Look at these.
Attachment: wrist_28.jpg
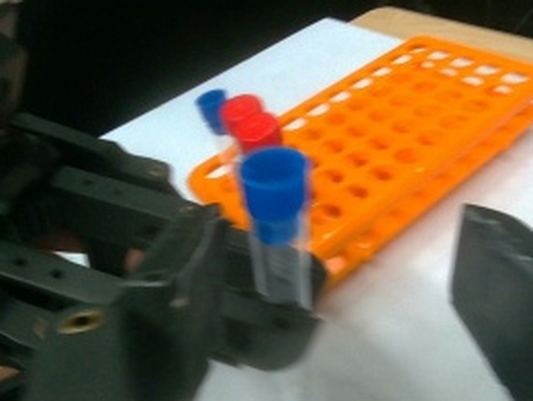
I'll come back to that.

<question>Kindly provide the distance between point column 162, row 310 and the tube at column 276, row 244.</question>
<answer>The real-world distance between point column 162, row 310 and the tube at column 276, row 244 is approximately 3.9 cm.</answer>
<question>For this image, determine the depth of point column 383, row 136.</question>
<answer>From where the picture was taken, point column 383, row 136 is about 29.1 cm away.</answer>
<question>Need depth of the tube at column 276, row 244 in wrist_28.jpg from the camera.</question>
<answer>The camera sees the tube at column 276, row 244 in wrist_28.jpg at a depth of 10.5 cm.</answer>
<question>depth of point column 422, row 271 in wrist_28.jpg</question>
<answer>Relative to the camera, point column 422, row 271 in wrist_28.jpg sits at a depth of 26.3 cm.</answer>
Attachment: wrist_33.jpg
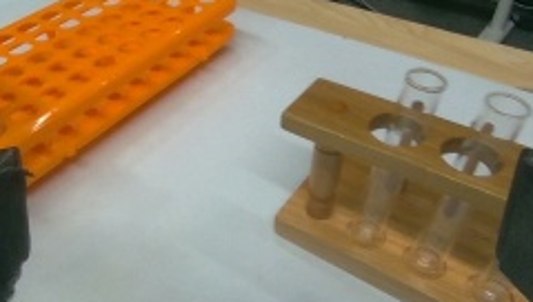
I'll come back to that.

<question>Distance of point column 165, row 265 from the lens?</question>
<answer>The camera is separated from point column 165, row 265 by 25.3 cm.</answer>
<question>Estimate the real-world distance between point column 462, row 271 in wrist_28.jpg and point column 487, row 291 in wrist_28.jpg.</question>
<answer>Measured in 3D, the distance from point column 462, row 271 in wrist_28.jpg to point column 487, row 291 in wrist_28.jpg is 1.0 cm.</answer>
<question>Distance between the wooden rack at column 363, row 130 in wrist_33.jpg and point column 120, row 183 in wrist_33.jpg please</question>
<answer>Going straight from the wooden rack at column 363, row 130 in wrist_33.jpg to point column 120, row 183 in wrist_33.jpg covers 16.3 cm.</answer>
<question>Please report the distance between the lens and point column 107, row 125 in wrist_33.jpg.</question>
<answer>Point column 107, row 125 in wrist_33.jpg is at a depth of 31.5 cm.</answer>
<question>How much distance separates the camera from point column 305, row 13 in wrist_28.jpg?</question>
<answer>In camera coordinates, point column 305, row 13 in wrist_28.jpg has a depth of 137.2 cm.</answer>
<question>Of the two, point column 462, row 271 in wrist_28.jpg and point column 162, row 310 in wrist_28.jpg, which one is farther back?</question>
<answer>Of point column 462, row 271 in wrist_28.jpg and point column 162, row 310 in wrist_28.jpg, the one with the larger depth is point column 462, row 271 in wrist_28.jpg.</answer>
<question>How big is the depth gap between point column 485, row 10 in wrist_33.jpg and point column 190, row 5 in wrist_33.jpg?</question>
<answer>Taking point column 190, row 5 in wrist_33.jpg as the reference, point column 485, row 10 in wrist_33.jpg is farther away by 145.2 cm.</answer>
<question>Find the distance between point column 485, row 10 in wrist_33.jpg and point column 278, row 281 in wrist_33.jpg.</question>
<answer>The straight-line distance between point column 485, row 10 in wrist_33.jpg and point column 278, row 281 in wrist_33.jpg is 185.2 cm.</answer>
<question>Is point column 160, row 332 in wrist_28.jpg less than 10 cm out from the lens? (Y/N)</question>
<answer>Y.</answer>
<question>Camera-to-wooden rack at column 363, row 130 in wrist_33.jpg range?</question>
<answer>The camera is separated from the wooden rack at column 363, row 130 in wrist_33.jpg by 20.5 cm.</answer>
